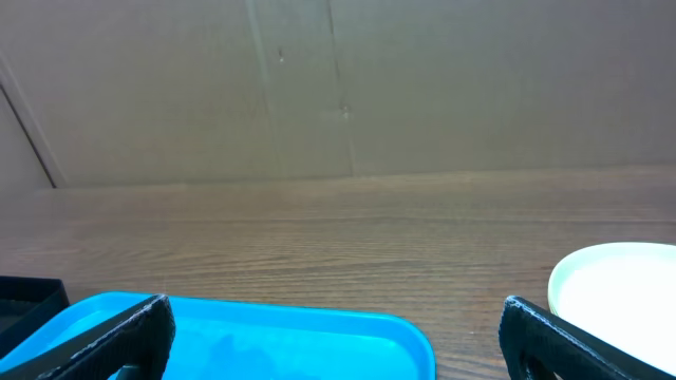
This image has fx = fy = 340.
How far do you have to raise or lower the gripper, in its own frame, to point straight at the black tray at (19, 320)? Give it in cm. Down by 19.8 centimeters
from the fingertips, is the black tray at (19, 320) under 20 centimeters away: No
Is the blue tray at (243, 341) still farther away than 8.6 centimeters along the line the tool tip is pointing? Yes
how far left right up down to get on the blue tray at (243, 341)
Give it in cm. Left by 8.9 centimeters, down by 20.0 centimeters
